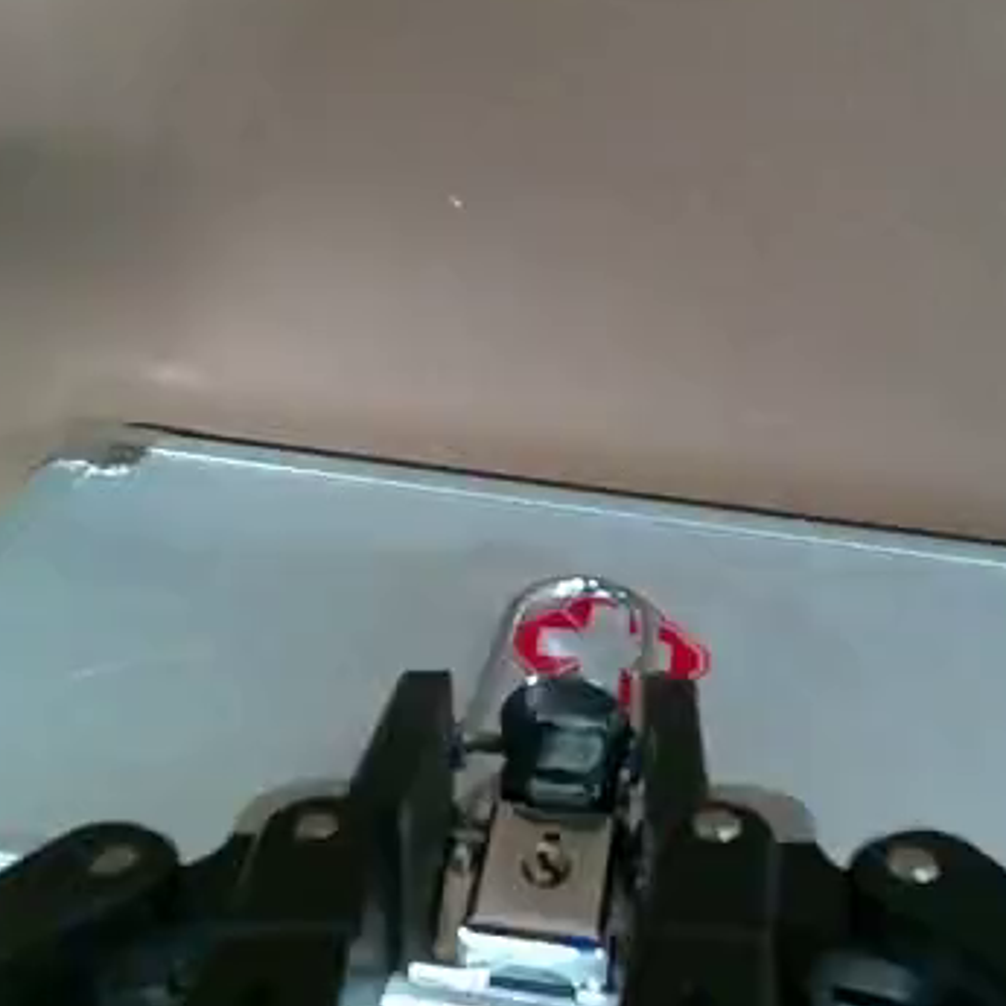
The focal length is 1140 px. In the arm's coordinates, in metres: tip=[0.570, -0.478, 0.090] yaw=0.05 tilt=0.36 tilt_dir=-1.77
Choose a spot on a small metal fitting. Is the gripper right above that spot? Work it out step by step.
Small metal fitting: at (549, 876)
Spot straight below the gripper: (551, 735)
Gap right in the image ≈ 0.003 m
Gap up in the image ≈ 0.000 m
Image right, in the arm's axes = (cos(yaw), sin(yaw)) = (cos(0.05), sin(0.05)) = (0.999, 0.050)
Image up, in the arm's axes = (-sin(yaw), cos(yaw)) = (-0.050, 0.999)
Move = gap right * image right + gap up * image up = 0.003 * (0.999, 0.050) + 0.000 * (-0.050, 0.999) = (0.003, 0.000) m
New position = tip + move = (0.570, -0.478) + (0.003, 0.000) = (0.573, -0.478) m
Length of the move = sqrt(0.003^2 + 0.000^2) = 0.003 m
Lined up (within 0.02 m)? 0.003 < 0.02, so yes
